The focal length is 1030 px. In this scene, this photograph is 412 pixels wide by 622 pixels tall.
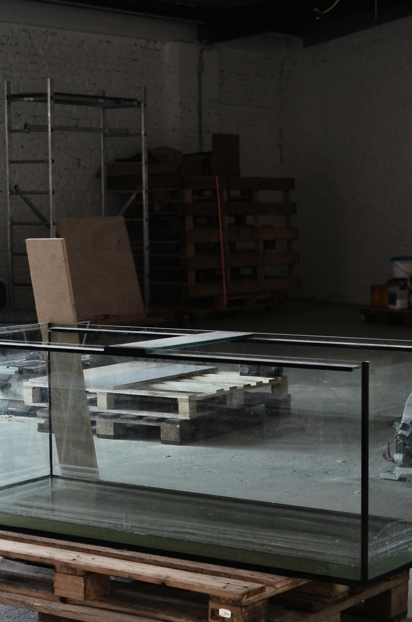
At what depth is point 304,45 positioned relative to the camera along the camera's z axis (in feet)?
49.1

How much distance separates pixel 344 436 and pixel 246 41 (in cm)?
1254

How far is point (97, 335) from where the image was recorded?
152 inches

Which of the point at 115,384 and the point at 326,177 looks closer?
the point at 115,384

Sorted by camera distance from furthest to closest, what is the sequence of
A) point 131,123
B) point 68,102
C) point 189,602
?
point 131,123, point 68,102, point 189,602

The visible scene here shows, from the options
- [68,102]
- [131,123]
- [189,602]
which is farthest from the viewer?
[131,123]

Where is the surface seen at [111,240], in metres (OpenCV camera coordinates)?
(-1.00, -0.74, 10.92)

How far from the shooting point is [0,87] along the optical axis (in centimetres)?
1183

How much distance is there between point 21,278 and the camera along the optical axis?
12.1 metres

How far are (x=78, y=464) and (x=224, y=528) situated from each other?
2.12ft

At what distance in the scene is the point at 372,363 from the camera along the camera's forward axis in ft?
9.51

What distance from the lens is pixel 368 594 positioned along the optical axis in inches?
128

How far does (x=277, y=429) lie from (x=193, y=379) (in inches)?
13.3

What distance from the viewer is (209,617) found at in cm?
286

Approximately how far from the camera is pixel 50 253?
4.00 metres

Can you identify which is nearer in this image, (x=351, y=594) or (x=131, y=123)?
(x=351, y=594)

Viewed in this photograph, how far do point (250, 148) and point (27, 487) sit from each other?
11.7m

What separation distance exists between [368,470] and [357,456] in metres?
0.05

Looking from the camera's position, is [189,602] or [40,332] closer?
[189,602]

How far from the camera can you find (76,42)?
12684 millimetres

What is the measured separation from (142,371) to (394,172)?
1112cm

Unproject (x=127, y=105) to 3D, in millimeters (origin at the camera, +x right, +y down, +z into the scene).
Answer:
(-870, -2265, 11436)

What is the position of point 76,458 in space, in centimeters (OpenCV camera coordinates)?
(-46, 52, 358)
